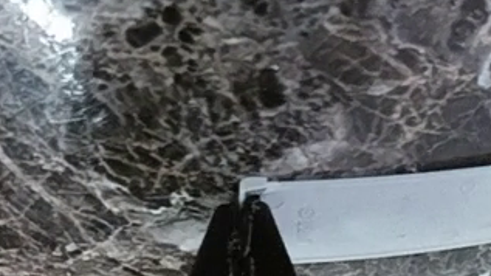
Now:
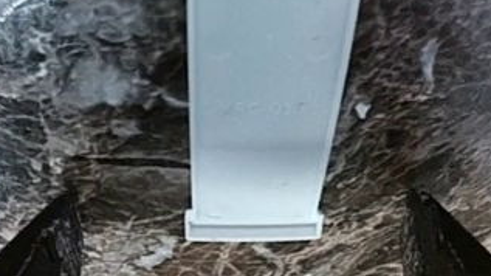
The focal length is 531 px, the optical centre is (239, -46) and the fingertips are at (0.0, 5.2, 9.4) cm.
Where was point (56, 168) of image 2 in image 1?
[85, 256]
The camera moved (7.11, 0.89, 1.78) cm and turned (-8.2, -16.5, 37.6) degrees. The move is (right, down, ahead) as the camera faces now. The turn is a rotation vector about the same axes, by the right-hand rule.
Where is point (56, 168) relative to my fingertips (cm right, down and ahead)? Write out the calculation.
Match in image 1: (85, 256)
Lens distortion: large, but it has little effect on this depth
With the camera's turn undone = (85, 256) rotated by (8.2, 16.5, -37.6) degrees = (415, 150)
Parallax in x = 415 - 56 = 359 px
Pixels from centre = 415 - 239 = 176 px
Depth = (focal length · move right - pixels from centre · move ahead) / parallax = (531 · 7.11 - 176 · 1.78) / 359 = (3775.41 - 313.28) / 359 = 3462.13 / 359 = 9.6 cm
Right of the camera ≈ -3.7 cm
Down from the camera ≈ 4.3 cm
Offset = (right, down, depth) - fingertips = (-3.7, 4.3, 9.6) - (0.0, 5.2, 9.4) = (-3.7, -0.9, 0.2) cm
Between the fingers? maybe
